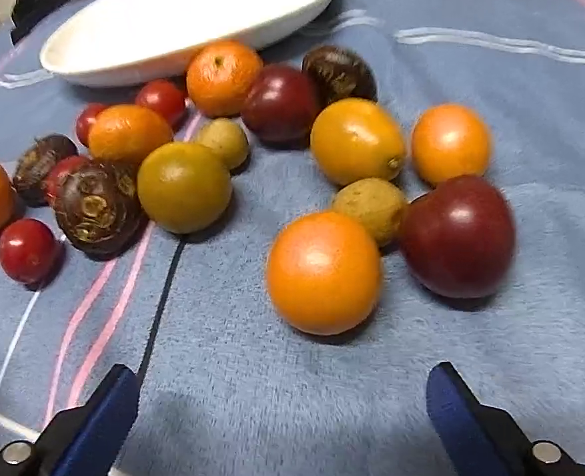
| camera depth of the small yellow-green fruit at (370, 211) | 14.1 cm |
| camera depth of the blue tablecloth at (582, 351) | 11.5 cm |
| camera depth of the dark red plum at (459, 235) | 11.6 cm |
